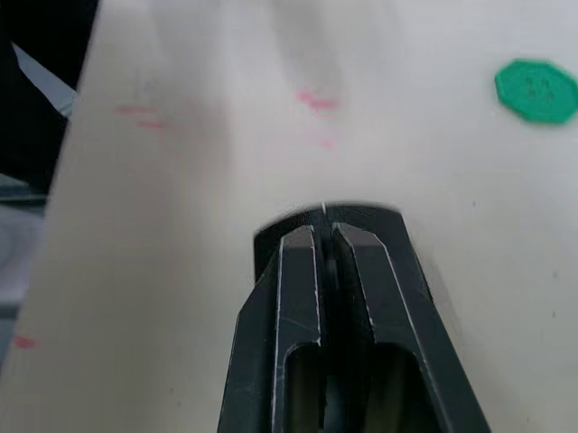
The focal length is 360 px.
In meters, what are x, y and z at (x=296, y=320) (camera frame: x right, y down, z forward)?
(0.002, 0.018, 0.059)

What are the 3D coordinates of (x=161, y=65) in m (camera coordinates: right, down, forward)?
(-0.075, -0.089, 0.209)

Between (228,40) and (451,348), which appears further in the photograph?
(228,40)

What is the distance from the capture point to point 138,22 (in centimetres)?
22.7

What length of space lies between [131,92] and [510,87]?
0.717ft

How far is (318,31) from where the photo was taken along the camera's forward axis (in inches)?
8.74

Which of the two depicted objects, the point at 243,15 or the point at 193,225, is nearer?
the point at 193,225

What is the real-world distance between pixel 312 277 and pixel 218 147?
131mm

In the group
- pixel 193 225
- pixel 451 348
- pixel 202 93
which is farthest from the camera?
pixel 202 93

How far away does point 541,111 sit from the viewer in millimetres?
190

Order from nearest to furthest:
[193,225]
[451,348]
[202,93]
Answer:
[451,348], [193,225], [202,93]

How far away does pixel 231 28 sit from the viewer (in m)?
0.223

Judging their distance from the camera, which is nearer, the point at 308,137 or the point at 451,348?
the point at 451,348

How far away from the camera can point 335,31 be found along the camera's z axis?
8.74 inches

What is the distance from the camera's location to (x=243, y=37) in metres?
0.219

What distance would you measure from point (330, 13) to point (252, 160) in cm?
12.7

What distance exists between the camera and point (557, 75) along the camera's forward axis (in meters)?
0.199

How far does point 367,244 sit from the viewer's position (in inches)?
2.89

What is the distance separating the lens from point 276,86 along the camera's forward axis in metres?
0.201

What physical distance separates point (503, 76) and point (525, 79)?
13 mm

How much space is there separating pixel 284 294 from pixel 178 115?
156 mm

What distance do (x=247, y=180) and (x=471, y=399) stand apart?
0.135 m

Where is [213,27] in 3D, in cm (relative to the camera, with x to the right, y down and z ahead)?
(-4.6, -12.0, 22.3)
